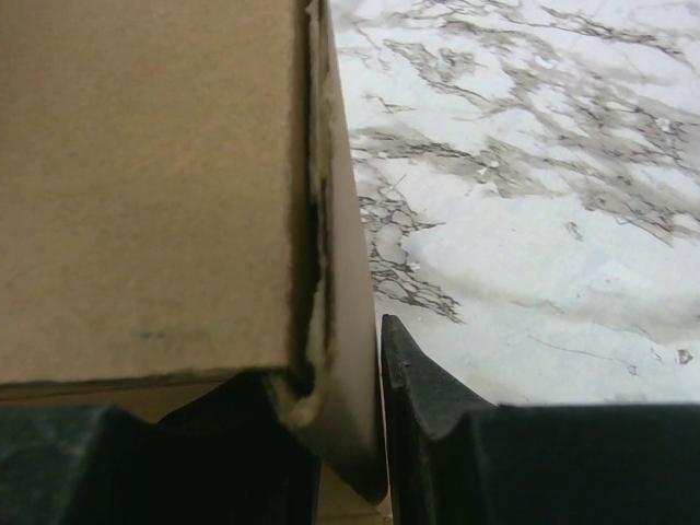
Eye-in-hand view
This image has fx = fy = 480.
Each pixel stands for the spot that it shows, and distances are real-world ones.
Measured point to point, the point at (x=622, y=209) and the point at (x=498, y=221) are 7 centimetres apart.
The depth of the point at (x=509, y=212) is 26 centimetres.
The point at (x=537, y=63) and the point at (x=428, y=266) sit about 18 centimetres from each other.
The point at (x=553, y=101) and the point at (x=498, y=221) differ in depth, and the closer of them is the point at (x=498, y=221).
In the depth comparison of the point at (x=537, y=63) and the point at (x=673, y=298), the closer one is the point at (x=673, y=298).
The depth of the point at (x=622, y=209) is 25 centimetres.
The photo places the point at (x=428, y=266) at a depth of 25 centimetres.
